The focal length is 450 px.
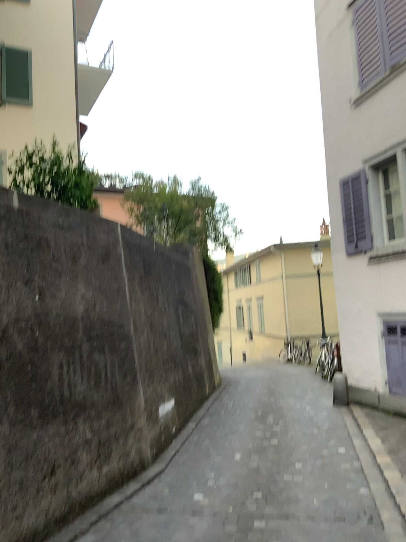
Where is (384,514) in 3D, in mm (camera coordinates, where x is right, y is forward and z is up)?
(1451, 3611, -1962)

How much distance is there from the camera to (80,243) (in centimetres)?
441

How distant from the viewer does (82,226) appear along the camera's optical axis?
4.45m

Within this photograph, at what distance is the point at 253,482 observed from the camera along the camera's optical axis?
169 inches

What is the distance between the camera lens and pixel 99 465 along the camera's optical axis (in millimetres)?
4074

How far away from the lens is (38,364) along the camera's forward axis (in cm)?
354

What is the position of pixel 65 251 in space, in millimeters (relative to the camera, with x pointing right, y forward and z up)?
(-1281, 4172, 162)

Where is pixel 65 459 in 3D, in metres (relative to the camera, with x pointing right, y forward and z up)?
(-1.12, 3.65, -1.54)

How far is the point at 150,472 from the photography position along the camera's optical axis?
15.5ft

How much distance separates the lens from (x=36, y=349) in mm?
3551

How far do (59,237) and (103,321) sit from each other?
3.31 feet

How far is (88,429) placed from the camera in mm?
4035

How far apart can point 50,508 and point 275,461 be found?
2.41 metres

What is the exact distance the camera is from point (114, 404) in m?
4.57
